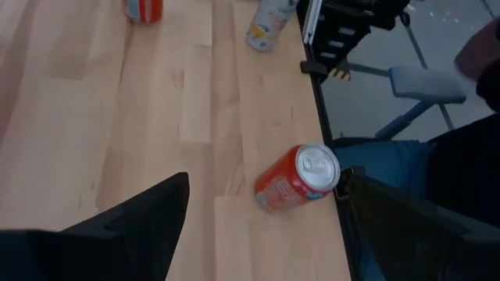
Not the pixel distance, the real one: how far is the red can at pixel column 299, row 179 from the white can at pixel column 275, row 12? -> 287mm
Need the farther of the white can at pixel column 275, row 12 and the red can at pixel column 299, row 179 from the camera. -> the white can
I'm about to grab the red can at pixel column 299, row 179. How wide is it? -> 58mm
